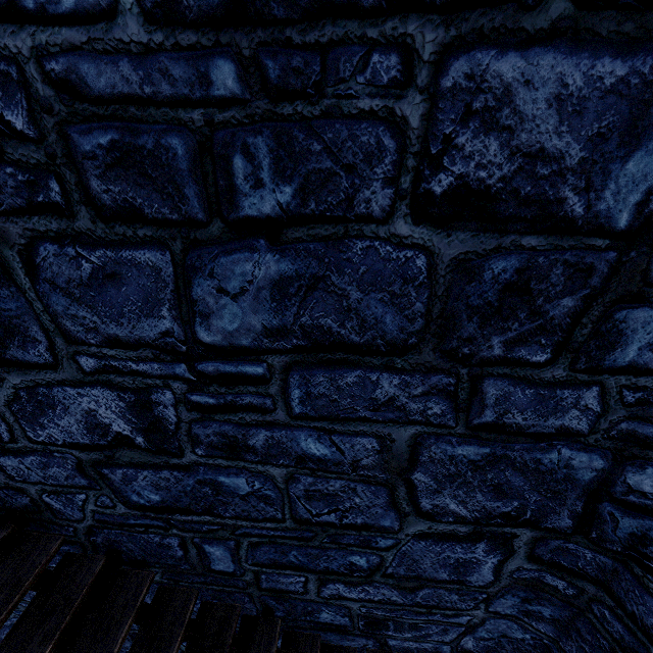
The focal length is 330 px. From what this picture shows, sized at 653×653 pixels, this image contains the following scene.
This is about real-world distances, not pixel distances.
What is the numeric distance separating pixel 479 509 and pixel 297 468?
1.20 metres

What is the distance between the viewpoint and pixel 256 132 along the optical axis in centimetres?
119

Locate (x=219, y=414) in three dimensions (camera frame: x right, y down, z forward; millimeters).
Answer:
(-621, 514, 1901)

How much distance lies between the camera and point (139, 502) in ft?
7.91

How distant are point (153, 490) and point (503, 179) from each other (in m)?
2.77

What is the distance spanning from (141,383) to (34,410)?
823mm

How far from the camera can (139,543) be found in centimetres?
270

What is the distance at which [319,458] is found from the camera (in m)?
2.01

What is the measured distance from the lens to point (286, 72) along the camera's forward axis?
110 centimetres

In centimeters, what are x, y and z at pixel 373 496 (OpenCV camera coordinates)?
(31, 111, 214)

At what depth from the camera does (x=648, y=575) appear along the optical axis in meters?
1.92

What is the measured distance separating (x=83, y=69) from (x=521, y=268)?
5.89 ft

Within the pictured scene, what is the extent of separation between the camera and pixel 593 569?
7.13 feet

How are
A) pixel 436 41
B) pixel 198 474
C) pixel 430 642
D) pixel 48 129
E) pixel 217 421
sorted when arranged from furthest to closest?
pixel 430 642 → pixel 198 474 → pixel 217 421 → pixel 48 129 → pixel 436 41

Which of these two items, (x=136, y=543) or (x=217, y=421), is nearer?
(x=217, y=421)

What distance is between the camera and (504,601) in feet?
8.64

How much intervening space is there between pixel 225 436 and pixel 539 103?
2125 millimetres

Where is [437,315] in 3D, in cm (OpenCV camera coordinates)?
(50, -5, 148)

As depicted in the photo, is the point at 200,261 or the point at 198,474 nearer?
the point at 200,261

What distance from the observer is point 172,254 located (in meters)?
1.45

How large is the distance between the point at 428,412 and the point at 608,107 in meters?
1.42

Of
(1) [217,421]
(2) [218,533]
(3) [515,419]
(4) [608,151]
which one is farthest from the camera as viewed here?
(2) [218,533]

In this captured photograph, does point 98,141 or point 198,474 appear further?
point 198,474
